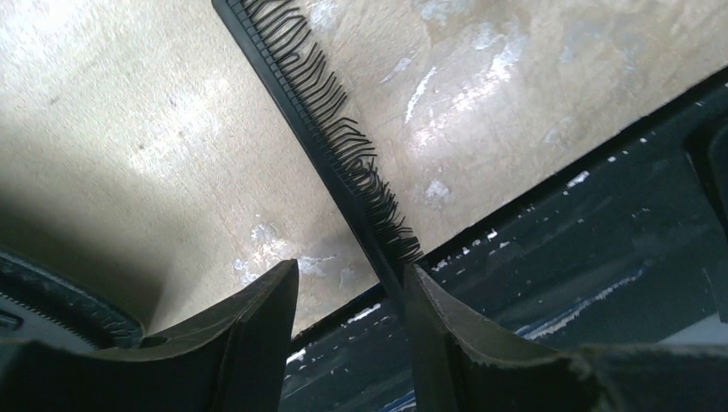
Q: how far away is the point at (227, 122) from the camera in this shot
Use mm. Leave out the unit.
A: 140
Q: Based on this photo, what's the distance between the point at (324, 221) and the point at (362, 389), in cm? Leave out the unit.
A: 9.9
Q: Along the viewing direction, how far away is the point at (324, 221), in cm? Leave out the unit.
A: 16.0
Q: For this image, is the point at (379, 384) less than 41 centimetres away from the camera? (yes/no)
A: yes
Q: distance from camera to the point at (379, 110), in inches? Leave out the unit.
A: 5.6
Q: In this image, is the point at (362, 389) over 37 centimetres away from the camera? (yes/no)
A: no
